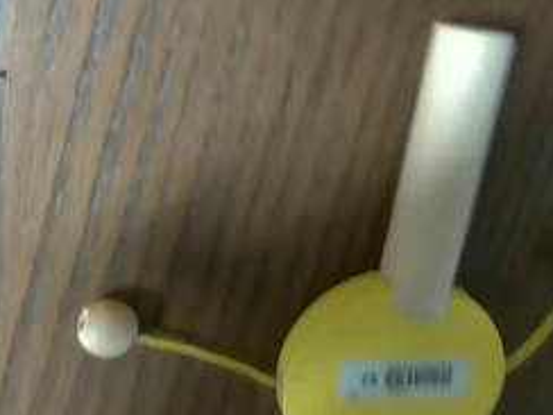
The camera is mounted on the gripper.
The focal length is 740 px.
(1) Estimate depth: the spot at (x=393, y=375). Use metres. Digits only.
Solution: 0.159
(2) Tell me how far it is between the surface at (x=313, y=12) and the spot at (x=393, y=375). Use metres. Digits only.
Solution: 0.077
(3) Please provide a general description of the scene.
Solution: A round object with a pale, stick-like handle and a printed label lies on a brown surface with a wood-grain pattern. A cord extends from its side and ends in a small, pale bead. The image is somewhat blurry, and the object is partly cut off by the bottom edge.
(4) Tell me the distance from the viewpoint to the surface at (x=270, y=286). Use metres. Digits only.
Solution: 0.158
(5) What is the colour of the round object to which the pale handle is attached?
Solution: The round object is yellow.
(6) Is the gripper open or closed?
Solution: No gripper is visible.
